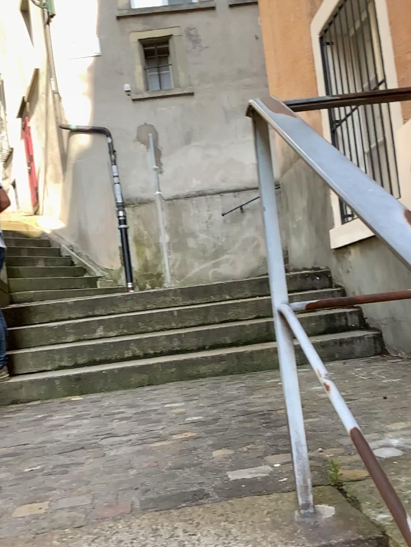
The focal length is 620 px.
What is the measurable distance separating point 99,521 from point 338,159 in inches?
40.0

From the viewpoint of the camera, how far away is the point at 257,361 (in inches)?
157

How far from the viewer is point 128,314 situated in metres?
4.72

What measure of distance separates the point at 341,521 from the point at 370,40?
3236 millimetres

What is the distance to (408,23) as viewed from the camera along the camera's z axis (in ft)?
10.3

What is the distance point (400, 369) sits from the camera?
314 cm

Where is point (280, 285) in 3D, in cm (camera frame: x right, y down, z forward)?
(16, 3, 132)

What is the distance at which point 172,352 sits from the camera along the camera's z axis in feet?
13.8

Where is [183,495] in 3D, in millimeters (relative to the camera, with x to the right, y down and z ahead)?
(-53, 552, 1534)

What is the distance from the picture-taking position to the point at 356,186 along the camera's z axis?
0.76 metres

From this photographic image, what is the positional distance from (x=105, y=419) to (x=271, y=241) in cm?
173

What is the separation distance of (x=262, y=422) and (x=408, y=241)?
178cm

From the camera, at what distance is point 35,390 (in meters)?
3.82

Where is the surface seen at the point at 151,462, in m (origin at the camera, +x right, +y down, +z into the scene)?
(-0.16, 0.58, 1.89)

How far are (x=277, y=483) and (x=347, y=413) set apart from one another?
283 millimetres

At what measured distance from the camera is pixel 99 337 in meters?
4.42

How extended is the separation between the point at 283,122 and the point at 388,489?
0.60 meters

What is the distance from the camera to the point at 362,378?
296 centimetres
